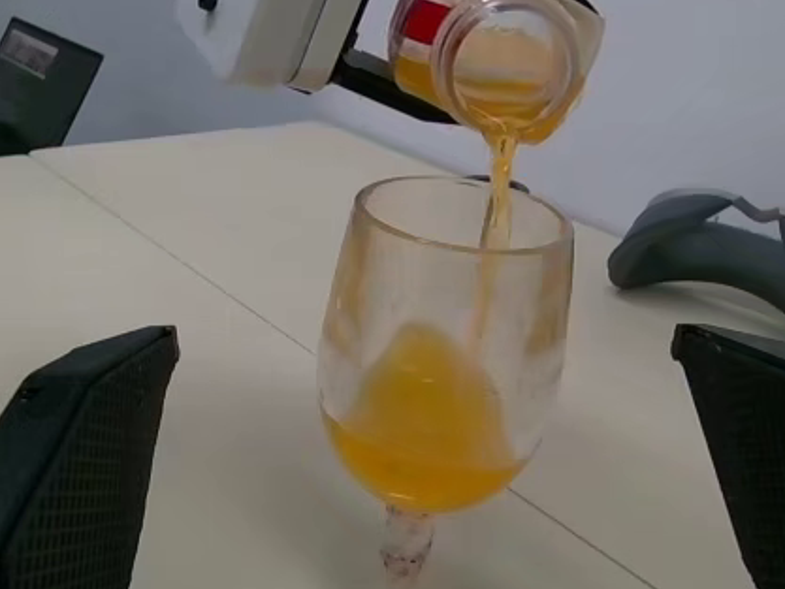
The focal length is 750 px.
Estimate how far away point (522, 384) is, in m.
0.201
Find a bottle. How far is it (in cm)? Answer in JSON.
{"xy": [477, 29], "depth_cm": 18.3}
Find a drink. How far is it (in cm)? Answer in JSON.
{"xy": [422, 439], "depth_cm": 20.0}
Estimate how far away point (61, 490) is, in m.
0.066
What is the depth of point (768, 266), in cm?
55.6
